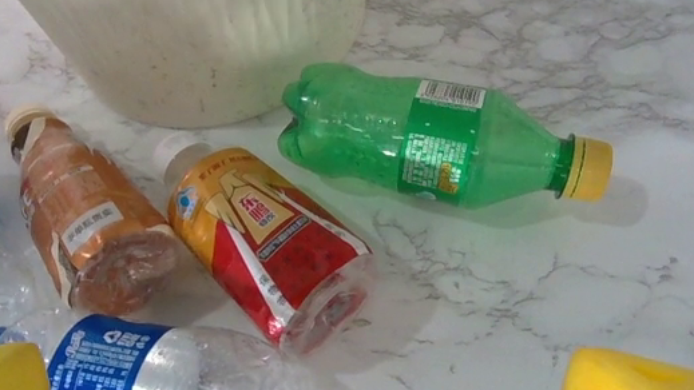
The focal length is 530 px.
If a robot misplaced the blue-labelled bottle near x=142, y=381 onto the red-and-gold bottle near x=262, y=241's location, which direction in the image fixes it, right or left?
left
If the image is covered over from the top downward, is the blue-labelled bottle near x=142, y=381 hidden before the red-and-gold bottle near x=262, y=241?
no
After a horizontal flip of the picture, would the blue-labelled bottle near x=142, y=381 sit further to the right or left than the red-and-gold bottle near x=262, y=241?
right
